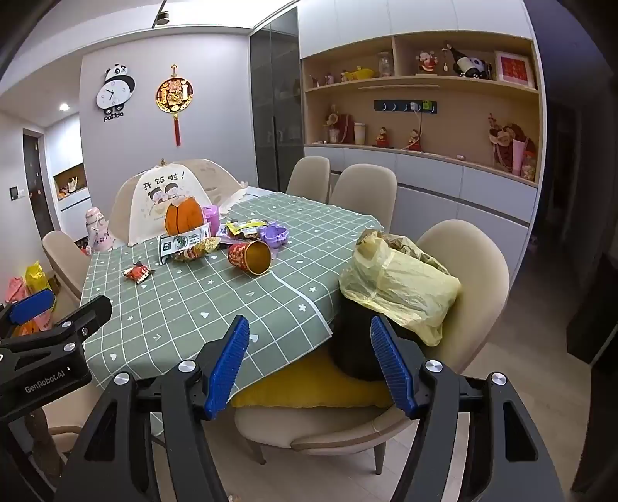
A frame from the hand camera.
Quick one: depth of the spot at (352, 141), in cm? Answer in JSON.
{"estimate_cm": 171.3}
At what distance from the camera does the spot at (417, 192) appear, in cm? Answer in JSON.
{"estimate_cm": 122.5}
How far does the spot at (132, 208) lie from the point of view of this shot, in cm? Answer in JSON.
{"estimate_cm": 69.7}
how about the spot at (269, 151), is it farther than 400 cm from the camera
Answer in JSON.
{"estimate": false}
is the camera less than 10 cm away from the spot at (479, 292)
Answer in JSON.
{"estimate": false}
